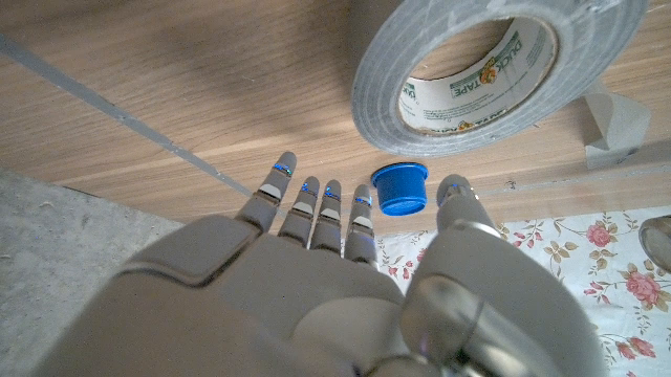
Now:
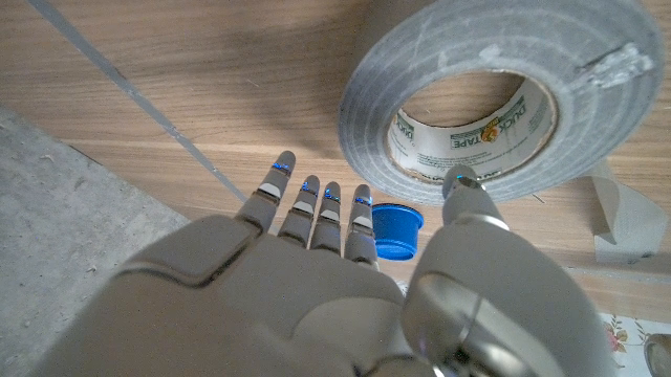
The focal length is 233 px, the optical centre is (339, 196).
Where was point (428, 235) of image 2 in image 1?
[434, 184]
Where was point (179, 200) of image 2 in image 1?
[186, 212]
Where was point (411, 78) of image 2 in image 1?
[422, 43]
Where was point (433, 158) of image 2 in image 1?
[438, 111]
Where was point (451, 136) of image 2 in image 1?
[450, 86]
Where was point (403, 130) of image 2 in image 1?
[405, 91]
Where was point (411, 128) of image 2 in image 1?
[412, 87]
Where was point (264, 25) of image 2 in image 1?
[253, 17]
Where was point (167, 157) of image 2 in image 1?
[167, 173]
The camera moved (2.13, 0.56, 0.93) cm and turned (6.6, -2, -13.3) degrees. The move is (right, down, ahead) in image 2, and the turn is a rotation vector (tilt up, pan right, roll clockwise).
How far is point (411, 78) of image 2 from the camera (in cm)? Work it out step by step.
Same point in image 1: (422, 43)
Lens distortion: small, but non-square pixels can throw off triangulation
Depth by eye ≈ 9.3 cm
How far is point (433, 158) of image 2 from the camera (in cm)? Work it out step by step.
Same point in image 1: (438, 111)
Lens distortion: small
With the camera's turn undone = (438, 111) rotated by (-6.6, 2, 13.3) degrees = (458, 164)
Disparity in x = 458 − 433 = 25 px
Pixels from centre = 458 − 339 = 119 px
Depth = (focal length × move right − pixels from centre × move ahead) / disparity = (233 × 2.13 − 119 × 0.93) / 25 = (496.29 − 110.67) / 25 = 385.62 / 25 = 15.4 cm
